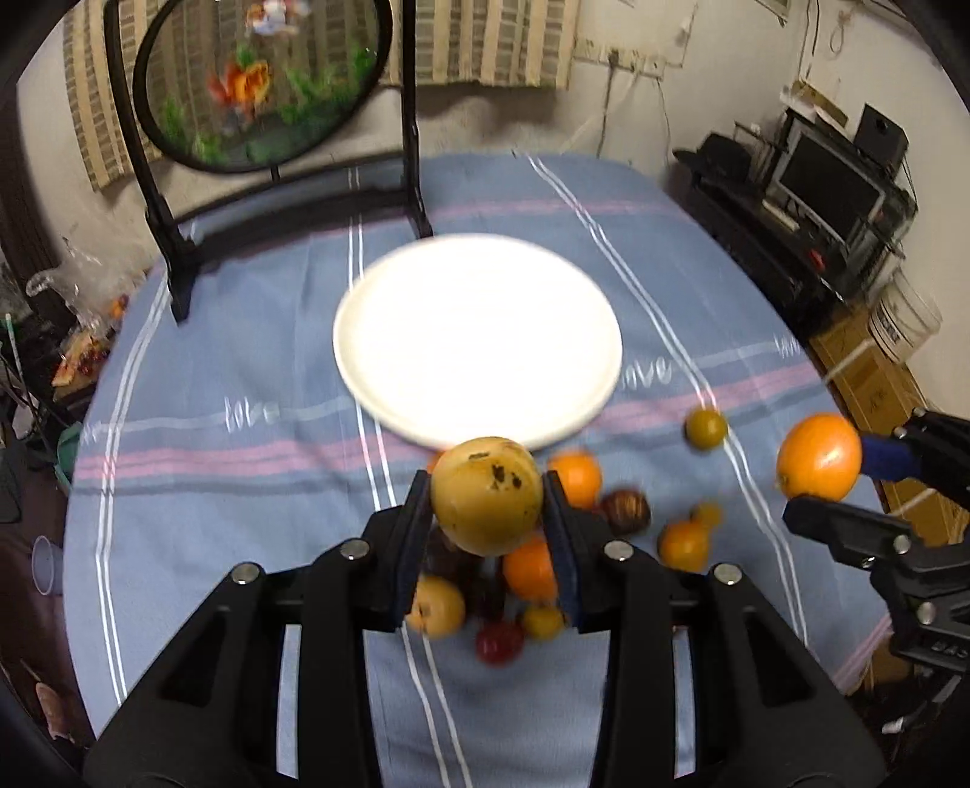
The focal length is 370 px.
If the robot picked up the white plate located at (x=388, y=388), it would carry it to the blue striped cloth located at (x=213, y=485) by moving it to the left in the frame.
Compared with the blue striped cloth located at (x=213, y=485), the yellow-brown spotted fruit located at (x=487, y=494) is, in distance from the camera, closer.
the yellow-brown spotted fruit located at (x=487, y=494) is the destination; in depth from the camera, the white plate located at (x=388, y=388) goes closer
Compared with the blue striped cloth located at (x=213, y=485), the yellow-brown spotted fruit located at (x=487, y=494) sits to the right in the photo.
